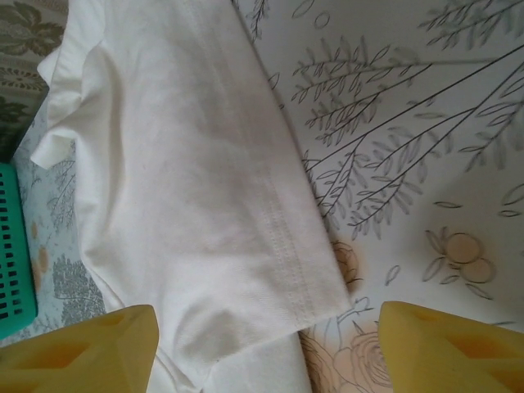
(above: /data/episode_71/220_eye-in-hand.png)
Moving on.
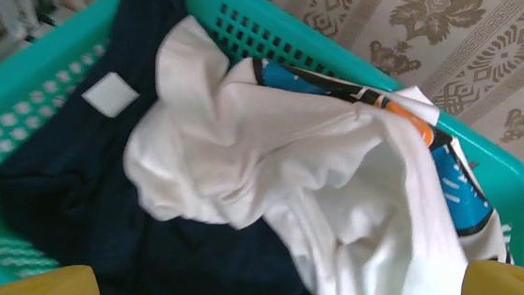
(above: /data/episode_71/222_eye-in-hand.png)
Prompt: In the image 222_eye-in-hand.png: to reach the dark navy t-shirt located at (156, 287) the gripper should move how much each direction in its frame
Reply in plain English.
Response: The move is 6.9cm to the left, 9.5cm down and 8.5cm forward.

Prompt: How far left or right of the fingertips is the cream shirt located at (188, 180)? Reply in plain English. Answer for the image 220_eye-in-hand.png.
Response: Estimate: 3.7cm to the left.

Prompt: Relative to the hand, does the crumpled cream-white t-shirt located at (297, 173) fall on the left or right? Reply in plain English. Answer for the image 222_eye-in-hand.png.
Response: Hmm, right.

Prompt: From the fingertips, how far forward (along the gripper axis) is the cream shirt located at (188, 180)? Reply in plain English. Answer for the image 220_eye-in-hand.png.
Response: About 7.4cm along the axis.

